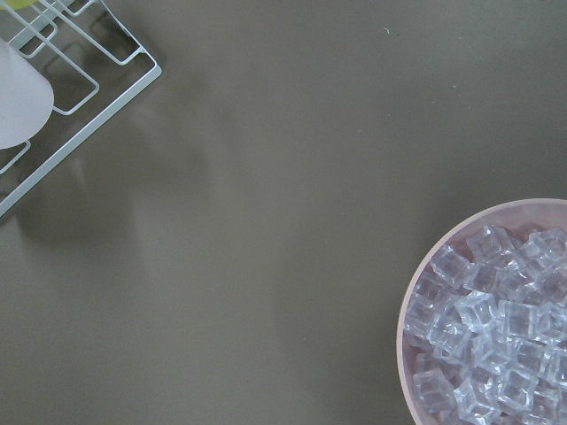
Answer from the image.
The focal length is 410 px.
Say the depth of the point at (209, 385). 0.360 meters
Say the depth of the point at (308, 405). 0.353 meters
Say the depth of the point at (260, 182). 0.384 meters
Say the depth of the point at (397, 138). 0.382 meters
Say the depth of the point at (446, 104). 0.384 meters
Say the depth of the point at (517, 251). 0.301 meters
